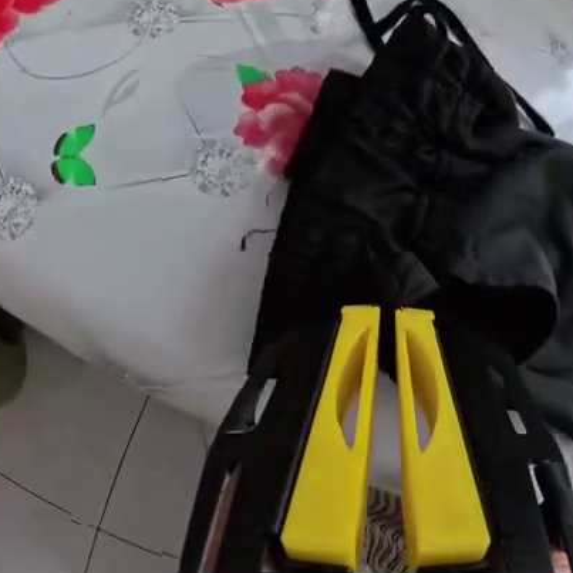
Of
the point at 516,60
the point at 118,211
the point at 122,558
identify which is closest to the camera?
the point at 118,211

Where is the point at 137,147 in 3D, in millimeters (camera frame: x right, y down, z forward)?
(-108, -96, 269)

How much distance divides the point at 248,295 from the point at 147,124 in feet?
0.47

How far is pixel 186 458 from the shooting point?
1.18m

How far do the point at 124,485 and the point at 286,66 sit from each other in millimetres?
1284

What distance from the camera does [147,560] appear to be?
1.13m

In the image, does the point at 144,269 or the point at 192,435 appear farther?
the point at 192,435

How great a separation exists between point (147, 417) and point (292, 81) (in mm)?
1137

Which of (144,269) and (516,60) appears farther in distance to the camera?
(516,60)

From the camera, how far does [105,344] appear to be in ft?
0.89

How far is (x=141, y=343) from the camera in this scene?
0.882 ft

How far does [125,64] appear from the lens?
27.6cm

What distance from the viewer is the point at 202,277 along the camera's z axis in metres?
0.27

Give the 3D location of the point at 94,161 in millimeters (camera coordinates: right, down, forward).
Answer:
(-137, -85, 263)

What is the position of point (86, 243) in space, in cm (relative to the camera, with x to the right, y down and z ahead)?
(-13.7, -2.9, 25.9)

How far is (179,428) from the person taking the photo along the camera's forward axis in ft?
3.91

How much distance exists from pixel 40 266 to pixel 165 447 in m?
1.07

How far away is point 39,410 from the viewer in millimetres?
1158

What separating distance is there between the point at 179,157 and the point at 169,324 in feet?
0.37

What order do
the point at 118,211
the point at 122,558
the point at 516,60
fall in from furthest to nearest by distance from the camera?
the point at 122,558
the point at 516,60
the point at 118,211

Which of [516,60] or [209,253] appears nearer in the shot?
[209,253]

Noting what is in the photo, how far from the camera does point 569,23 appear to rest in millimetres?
371

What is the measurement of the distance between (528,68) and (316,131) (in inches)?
11.06
